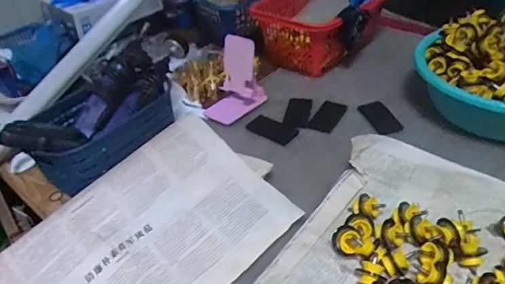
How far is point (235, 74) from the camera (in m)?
0.659
